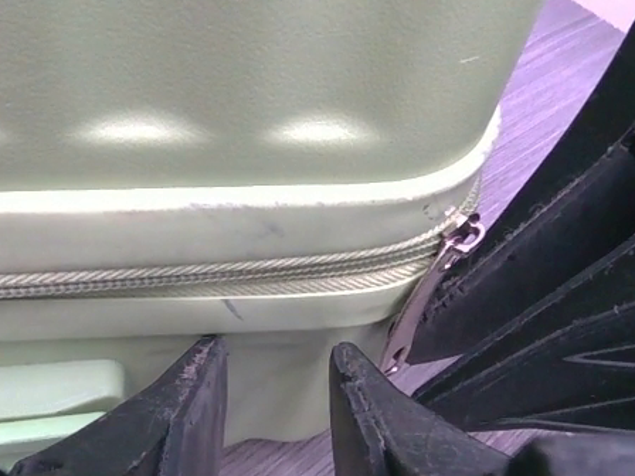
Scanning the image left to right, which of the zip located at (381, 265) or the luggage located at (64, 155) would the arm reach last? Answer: the zip
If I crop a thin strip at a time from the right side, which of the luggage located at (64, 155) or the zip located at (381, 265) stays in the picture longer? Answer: the luggage
